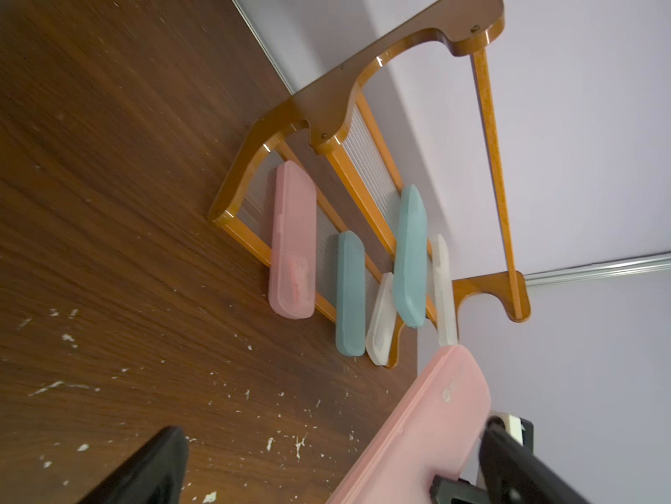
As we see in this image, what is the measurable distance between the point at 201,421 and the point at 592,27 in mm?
688

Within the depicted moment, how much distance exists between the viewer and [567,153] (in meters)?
0.55

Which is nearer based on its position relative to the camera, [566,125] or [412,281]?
[412,281]

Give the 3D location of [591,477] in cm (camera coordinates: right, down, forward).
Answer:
(54.7, 44.7, 55.5)

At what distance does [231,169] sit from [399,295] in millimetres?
258

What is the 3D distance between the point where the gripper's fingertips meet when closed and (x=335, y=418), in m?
0.42

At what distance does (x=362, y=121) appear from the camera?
373 mm

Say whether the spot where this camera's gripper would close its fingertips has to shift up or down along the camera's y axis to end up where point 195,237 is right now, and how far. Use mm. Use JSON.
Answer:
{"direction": "up", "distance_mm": 71}

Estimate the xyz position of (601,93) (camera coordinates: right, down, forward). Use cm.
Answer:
(43.1, -23.9, 46.8)

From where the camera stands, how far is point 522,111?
51.7cm

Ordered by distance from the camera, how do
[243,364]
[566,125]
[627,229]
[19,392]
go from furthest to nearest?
[627,229] → [566,125] → [243,364] → [19,392]

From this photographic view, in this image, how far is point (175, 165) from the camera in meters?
0.31

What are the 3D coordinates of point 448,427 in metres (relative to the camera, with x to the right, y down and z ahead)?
(0.100, 0.144, 0.237)

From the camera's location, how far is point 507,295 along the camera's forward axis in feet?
1.76

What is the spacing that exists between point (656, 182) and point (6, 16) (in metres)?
0.93

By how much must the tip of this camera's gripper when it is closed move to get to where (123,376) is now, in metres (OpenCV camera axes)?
(-0.173, 0.037, 0.134)

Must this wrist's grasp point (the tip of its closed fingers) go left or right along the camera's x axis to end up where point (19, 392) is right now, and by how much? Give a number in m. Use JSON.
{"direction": "left", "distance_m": 0.206}

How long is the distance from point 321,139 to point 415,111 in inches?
14.52

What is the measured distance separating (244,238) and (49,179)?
0.538 feet

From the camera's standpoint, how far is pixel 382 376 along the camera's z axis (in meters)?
0.64

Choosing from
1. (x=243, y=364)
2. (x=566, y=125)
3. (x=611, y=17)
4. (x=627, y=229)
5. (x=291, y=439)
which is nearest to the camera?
(x=243, y=364)

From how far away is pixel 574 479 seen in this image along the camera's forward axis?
568 millimetres

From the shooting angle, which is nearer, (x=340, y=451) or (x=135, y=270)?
(x=135, y=270)

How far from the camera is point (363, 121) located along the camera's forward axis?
376 millimetres

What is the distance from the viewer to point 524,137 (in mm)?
549

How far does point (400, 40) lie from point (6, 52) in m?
0.32

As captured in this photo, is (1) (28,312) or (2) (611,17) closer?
(1) (28,312)
